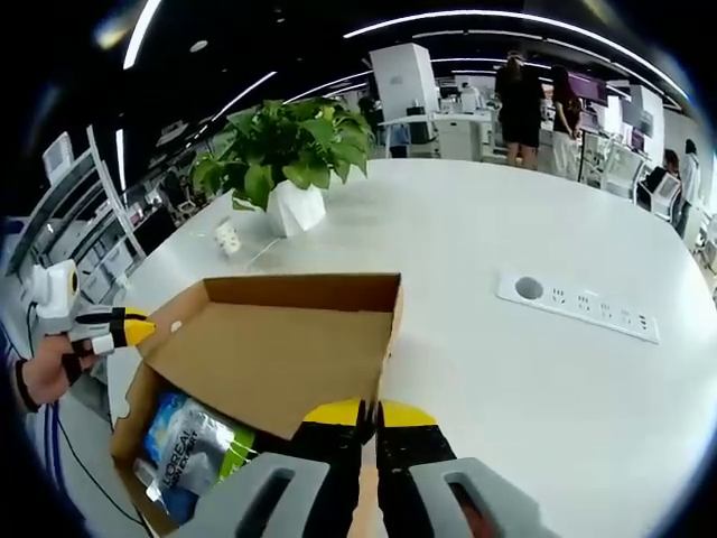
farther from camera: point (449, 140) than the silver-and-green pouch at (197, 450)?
yes

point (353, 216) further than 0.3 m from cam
yes

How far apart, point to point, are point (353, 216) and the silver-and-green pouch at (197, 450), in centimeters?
49.0 cm

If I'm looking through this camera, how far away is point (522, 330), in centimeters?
22.5 cm

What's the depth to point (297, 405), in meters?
0.146 m

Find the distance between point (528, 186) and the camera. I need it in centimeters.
48.9 cm

